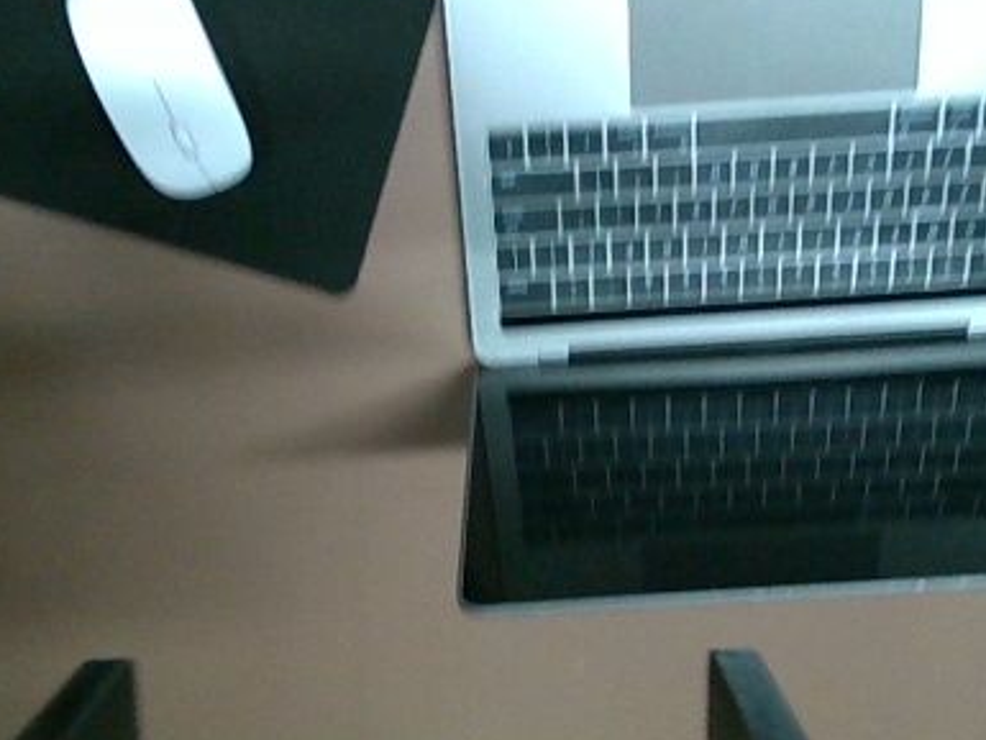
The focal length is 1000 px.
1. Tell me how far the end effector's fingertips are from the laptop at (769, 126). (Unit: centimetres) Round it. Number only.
37
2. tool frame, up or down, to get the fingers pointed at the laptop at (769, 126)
up
